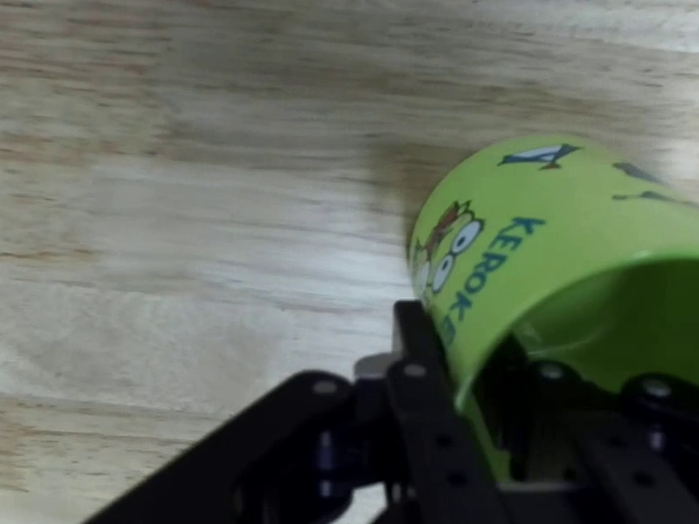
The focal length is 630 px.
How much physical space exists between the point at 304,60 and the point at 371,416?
119mm

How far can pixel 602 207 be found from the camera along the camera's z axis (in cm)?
13.5

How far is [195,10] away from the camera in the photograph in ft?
0.624

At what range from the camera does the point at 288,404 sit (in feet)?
0.376

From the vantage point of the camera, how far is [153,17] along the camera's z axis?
19.1 centimetres

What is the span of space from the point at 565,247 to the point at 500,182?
45 millimetres

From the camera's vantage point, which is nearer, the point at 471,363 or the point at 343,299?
the point at 471,363

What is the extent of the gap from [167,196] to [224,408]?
0.089 meters

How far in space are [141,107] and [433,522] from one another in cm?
16.7

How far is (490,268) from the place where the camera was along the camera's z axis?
139mm

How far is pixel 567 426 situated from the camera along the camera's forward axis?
10.2 cm

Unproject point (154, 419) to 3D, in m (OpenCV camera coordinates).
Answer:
(-0.078, 0.063, 0.252)

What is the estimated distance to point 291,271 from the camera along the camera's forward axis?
0.738 feet

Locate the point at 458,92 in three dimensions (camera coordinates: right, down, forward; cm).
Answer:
(3.4, -5.3, 19.9)

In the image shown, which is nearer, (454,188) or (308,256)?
(454,188)

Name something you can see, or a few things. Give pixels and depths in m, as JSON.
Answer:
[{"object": "mug", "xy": [584, 214], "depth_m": 0.134}]

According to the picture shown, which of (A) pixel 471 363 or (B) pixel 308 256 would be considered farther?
(B) pixel 308 256

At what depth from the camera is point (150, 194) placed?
0.214 meters
